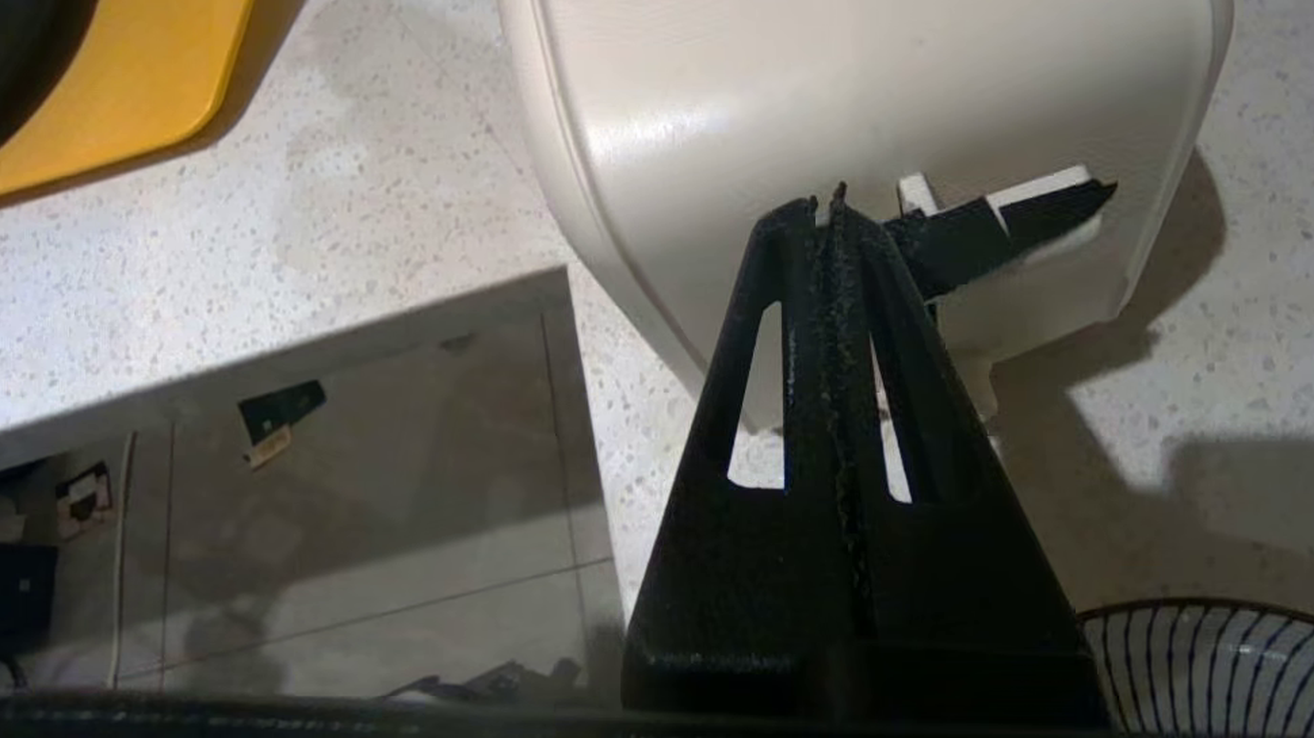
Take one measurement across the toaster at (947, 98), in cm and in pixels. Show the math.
Actual size ≈ 12.2 cm
Endpoints: (520, 98), (1209, 98)
Apparent size = 1209 - 520 = 689 px
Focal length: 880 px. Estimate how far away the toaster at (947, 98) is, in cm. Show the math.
Depth = focal length * actual size / apparent size = 880 * 12.2 / 689 = 15.6 cm
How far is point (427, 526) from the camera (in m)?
1.282
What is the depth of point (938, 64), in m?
0.144
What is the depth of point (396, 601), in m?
1.243
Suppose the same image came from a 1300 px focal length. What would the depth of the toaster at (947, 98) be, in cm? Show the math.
Depth = focal length * actual size / apparent size = 1300 * 12.2 / 689 = 23.0 cm
